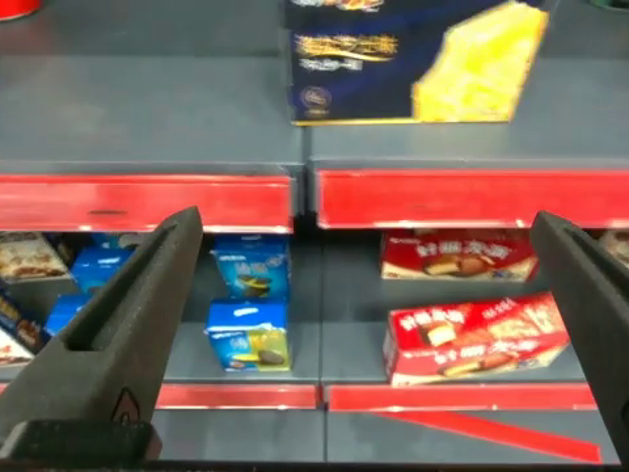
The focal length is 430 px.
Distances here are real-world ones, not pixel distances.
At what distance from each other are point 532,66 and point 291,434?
78.6cm

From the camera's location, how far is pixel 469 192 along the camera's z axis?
0.27 meters

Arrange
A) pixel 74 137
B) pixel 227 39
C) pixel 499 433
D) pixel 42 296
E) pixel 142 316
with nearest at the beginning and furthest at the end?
pixel 142 316 → pixel 74 137 → pixel 227 39 → pixel 42 296 → pixel 499 433

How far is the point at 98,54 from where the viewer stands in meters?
0.40

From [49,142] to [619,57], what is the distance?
457 millimetres

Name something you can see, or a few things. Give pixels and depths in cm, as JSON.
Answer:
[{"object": "dark blue box", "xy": [413, 59], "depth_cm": 25.9}]

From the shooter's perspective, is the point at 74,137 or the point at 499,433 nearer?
the point at 74,137

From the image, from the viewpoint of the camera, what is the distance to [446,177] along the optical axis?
0.27m

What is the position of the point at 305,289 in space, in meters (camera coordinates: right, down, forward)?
(-0.013, 0.082, 0.665)

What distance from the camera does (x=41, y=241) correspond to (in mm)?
626

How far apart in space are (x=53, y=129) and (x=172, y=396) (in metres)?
0.38

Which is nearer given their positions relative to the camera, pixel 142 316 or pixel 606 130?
pixel 142 316

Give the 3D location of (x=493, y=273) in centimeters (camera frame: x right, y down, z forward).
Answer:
(27.3, 5.7, 63.9)

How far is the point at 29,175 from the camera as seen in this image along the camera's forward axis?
309mm

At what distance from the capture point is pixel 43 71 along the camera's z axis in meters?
0.38

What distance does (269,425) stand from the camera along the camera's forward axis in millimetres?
873

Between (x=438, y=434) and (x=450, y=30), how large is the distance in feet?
2.69

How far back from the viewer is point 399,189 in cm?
27.1
